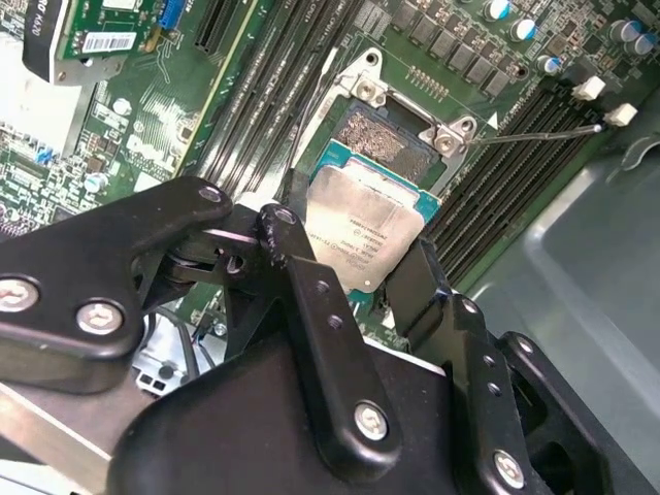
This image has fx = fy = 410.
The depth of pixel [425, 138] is twenty centimetres.
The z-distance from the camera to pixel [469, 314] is twelve centimetres.
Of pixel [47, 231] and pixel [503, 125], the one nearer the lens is pixel [47, 231].
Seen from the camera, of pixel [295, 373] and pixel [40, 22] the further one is pixel [40, 22].
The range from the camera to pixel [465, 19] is eighteen centimetres.
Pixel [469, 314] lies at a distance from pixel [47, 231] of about eleven centimetres.
